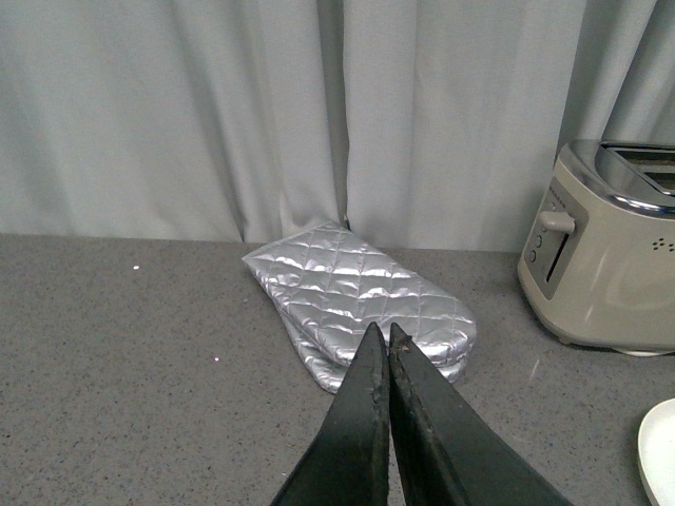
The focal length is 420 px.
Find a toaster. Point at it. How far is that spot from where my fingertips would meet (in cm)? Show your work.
Where the fingertips would meet: at (379, 335), depth ≈ 10.2 cm
Toaster: at (596, 263), depth ≈ 40.0 cm
Ahead = object depth - fingertip depth = 40.0 - 10.2 = 29.8 cm
Right of the fingertips ≈ 23.8 cm
Down from the fingertips ≈ -1.5 cm
Distance = sqrt(ahead^2 + right^2 + down^2) = sqrt(29.8^2 + 23.8^2 + (-1.5)^2) = 38.2 cm
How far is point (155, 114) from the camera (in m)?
0.51
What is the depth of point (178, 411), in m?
0.38
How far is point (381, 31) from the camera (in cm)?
43.5
